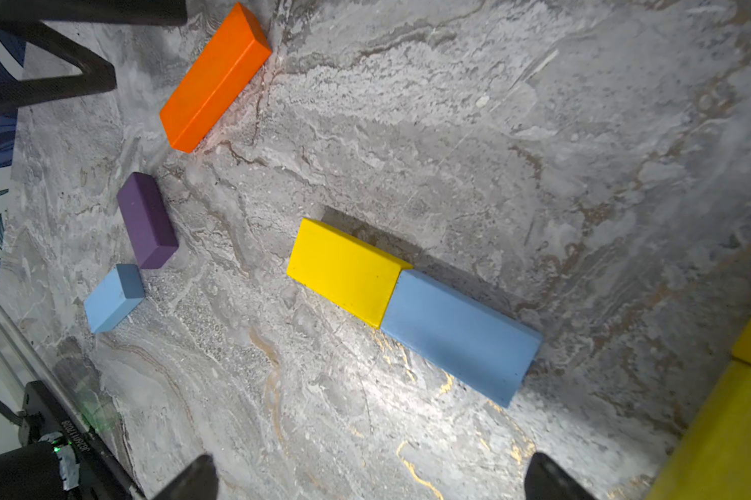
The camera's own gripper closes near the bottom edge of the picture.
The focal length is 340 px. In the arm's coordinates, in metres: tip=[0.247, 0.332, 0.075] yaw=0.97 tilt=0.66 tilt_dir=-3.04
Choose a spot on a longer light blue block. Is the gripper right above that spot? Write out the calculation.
Longer light blue block: pixel (481, 346)
Where the gripper would land: (443, 404)
Offset right in the image ≈ 0.020 m
Offset up in the image ≈ 0.029 m
Image right, in the arm's axes = (cos(yaw), sin(yaw)) = (cos(0.97), sin(0.97)) = (0.565, 0.825)
Image up, in the arm's axes = (-sin(yaw), cos(yaw)) = (-0.825, 0.565)
Move = offset right × image right + offset up × image up = 0.020 × (0.565, 0.825) + 0.029 × (-0.825, 0.565) = (-0.013, 0.033) m
Goal = tip + move = (0.247, 0.332) + (-0.013, 0.033) = (0.234, 0.365) m
Distance to move = √((-0.013)² + 0.033²) = 0.035 m
Lined up (within 0.02 m)? 0.035 ≥ 0.02, so no
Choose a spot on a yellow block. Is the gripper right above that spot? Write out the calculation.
Yellow block: pixel (344, 268)
Where the gripper would land: (443, 404)
Offset right in the image ≈ -0.042 m
Offset up in the image ≈ 0.058 m
Image right, in the arm's axes = (cos(yaw), sin(yaw)) = (cos(0.97), sin(0.97)) = (0.565, 0.825)
Image up, in the arm's axes = (-sin(yaw), cos(yaw)) = (-0.825, 0.565)
Move = offset right × image right + offset up × image up = -0.042 × (0.565, 0.825) + 0.058 × (-0.825, 0.565) = (-0.072, -0.002) m
Goal = tip + move = (0.247, 0.332) + (-0.072, -0.002) = (0.175, 0.330) m
Distance to move = √((-0.072)² + (-0.002)²) = 0.072 m
Lined up (within 0.02 m)? 0.072 ≥ 0.02, so no
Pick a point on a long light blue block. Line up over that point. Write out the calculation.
Long light blue block: pixel (115, 297)
Where the gripper would land: (443, 404)
Offset right in the image ≈ -0.252 m
Offset up in the image ≈ 0.043 m
Image right, in the arm's axes = (cos(yaw), sin(yaw)) = (cos(0.97), sin(0.97)) = (0.565, 0.825)
Image up, in the arm's axes = (-sin(yaw), cos(yaw)) = (-0.825, 0.565)
Move = offset right × image right + offset up × image up = -0.252 × (0.565, 0.825) + 0.043 × (-0.825, 0.565) = (-0.178, -0.184) m
Goal = tip + move = (0.247, 0.332) + (-0.178, -0.184) = (0.069, 0.148) m
Distance to move = √((-0.178)² + (-0.184)²) = 0.256 m
Lined up before moving (within 0.02 m)? 0.256 ≥ 0.02, so no
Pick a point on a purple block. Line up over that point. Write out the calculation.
Purple block: pixel (138, 196)
Where the gripper would land: (443, 404)
Offset right in the image ≈ -0.217 m
Offset up in the image ≈ 0.112 m
Image right, in the arm's axes = (cos(yaw), sin(yaw)) = (cos(0.97), sin(0.97)) = (0.565, 0.825)
Image up, in the arm's axes = (-sin(yaw), cos(yaw)) = (-0.825, 0.565)
Move = offset right × image right + offset up × image up = -0.217 × (0.565, 0.825) + 0.112 × (-0.825, 0.565) = (-0.215, -0.116) m
Goal = tip + move = (0.247, 0.332) + (-0.215, -0.116) = (0.032, 0.216) m
Distance to move = √((-0.215)² + (-0.116)²) = 0.244 m
Lined up before moving (within 0.02 m)? 0.244 ≥ 0.02, so no
